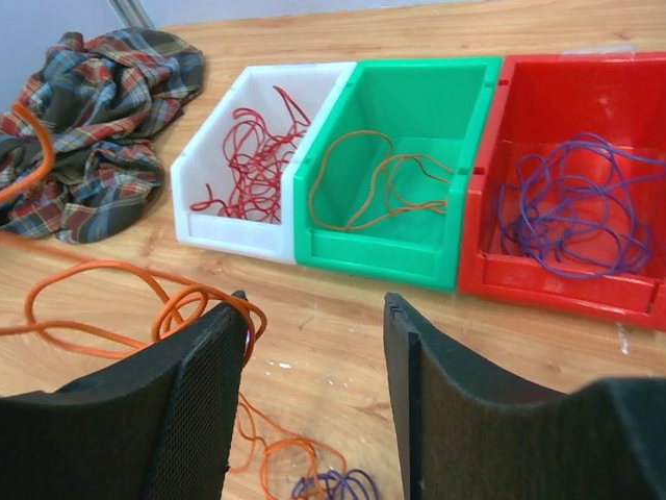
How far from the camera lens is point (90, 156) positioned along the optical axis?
48.2 centimetres

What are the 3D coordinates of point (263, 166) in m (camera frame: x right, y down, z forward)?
(-0.067, -0.082, 0.436)

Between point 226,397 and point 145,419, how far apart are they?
51 millimetres

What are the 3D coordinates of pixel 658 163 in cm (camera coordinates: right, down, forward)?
(21.5, -5.7, 29.1)

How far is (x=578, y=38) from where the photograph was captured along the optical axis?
44.5cm

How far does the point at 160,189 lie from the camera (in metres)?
0.493

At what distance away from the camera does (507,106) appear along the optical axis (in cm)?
31.4

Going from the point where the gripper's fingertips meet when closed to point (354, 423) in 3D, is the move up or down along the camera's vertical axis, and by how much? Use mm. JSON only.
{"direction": "down", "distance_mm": 92}

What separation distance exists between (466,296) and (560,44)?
1.009ft

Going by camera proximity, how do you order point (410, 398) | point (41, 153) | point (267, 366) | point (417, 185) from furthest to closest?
1. point (41, 153)
2. point (417, 185)
3. point (267, 366)
4. point (410, 398)

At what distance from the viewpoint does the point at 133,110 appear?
1.728ft

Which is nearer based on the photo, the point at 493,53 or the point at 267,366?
the point at 267,366

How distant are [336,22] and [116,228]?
0.395 m

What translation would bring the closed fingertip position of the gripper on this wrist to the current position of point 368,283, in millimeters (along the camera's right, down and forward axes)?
(33, 7, 196)

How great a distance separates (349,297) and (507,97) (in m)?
0.183

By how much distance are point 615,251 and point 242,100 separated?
0.334 metres

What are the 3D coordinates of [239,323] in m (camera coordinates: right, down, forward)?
(-0.027, 0.021, 0.129)

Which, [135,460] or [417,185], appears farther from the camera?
[417,185]

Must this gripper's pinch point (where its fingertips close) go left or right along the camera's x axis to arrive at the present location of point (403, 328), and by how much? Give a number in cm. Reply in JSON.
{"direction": "right", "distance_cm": 2.3}

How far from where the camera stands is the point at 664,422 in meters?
0.032

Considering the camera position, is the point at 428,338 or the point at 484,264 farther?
the point at 484,264

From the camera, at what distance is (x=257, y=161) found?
433mm

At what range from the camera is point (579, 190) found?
326mm

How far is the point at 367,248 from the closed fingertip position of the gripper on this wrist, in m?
0.165

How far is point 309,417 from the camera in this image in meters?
0.296

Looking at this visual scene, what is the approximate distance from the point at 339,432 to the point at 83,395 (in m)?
0.243

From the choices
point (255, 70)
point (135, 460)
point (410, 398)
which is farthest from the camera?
point (255, 70)
